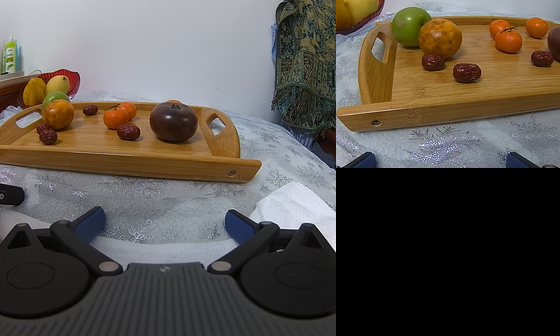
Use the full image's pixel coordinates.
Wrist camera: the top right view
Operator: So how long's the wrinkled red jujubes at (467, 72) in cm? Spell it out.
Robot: three centimetres
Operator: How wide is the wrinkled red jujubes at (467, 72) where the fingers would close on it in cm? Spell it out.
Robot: two centimetres
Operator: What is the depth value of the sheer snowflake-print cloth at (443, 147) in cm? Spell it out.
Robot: sixteen centimetres
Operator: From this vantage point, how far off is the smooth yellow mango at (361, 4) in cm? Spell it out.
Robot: thirty-six centimetres
